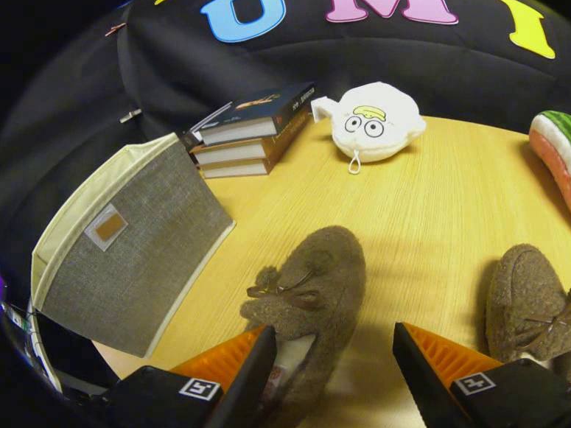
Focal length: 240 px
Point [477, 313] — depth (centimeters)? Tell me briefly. The camera is 15 centimetres from point [477, 313].
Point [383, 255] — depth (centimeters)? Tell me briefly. The camera is 24 centimetres from point [383, 255].
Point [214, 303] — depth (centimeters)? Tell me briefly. The camera is 27 centimetres from point [214, 303].
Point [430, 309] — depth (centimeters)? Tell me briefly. The camera is 18 centimetres from point [430, 309].
